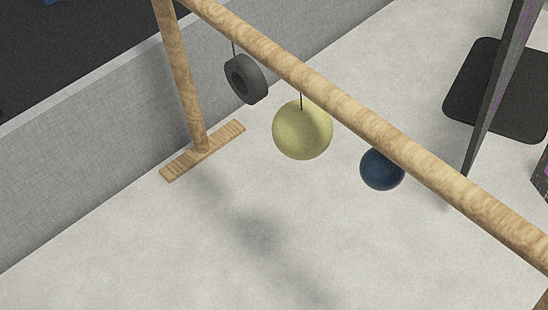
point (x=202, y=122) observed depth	88.8 cm
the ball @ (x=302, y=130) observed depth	57.8 cm
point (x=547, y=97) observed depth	95.8 cm
